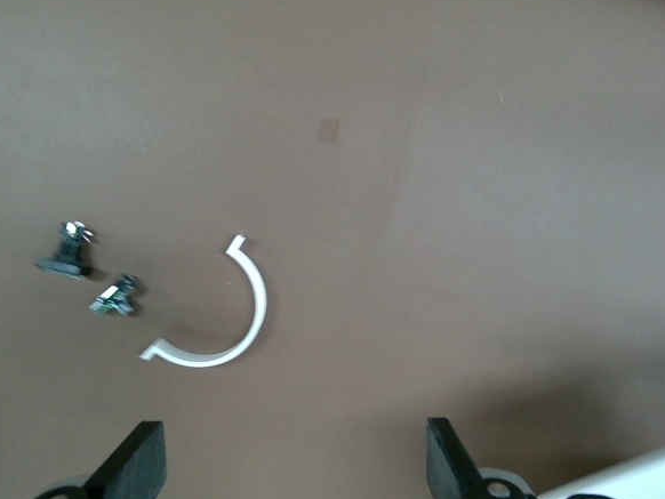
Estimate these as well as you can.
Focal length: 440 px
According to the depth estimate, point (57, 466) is 0.567 m from the camera.
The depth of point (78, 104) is 0.530 m.
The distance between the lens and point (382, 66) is 0.540 m.
